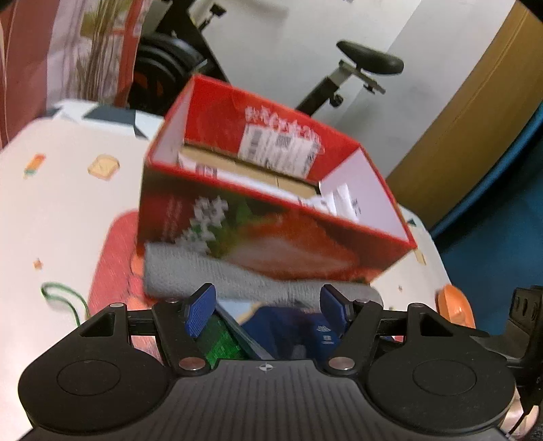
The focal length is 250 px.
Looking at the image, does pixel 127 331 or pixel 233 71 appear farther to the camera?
pixel 233 71

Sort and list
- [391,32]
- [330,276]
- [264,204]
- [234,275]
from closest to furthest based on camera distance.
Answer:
[264,204] → [234,275] → [330,276] → [391,32]

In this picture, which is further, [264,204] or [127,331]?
[264,204]

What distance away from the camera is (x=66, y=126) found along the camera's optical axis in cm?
30.0

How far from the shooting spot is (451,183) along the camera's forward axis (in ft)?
2.285

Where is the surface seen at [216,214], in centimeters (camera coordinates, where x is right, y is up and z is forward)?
(-4.3, 1.2, 20.5)

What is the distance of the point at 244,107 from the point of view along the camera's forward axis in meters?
0.350

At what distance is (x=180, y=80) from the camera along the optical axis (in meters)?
0.716

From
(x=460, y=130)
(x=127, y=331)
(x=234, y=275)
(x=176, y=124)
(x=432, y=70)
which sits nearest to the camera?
(x=127, y=331)

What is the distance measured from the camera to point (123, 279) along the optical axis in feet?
0.727

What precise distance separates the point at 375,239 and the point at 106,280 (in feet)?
0.917

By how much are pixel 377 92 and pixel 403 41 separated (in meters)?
0.308

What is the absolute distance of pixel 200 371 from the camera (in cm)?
5.7

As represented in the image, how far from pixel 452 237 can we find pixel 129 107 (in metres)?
1.334

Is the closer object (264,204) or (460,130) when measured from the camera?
(264,204)

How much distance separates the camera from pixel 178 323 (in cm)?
8.0

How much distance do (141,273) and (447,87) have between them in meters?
0.913

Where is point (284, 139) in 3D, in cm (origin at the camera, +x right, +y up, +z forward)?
(2.6, 14.7, 39.7)

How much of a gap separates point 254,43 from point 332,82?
0.416 m

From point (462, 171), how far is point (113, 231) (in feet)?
3.125

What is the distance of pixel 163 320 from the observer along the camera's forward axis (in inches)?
3.22

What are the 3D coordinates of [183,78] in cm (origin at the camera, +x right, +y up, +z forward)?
(-28.6, 51.0, 71.0)

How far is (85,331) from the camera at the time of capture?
0.213ft
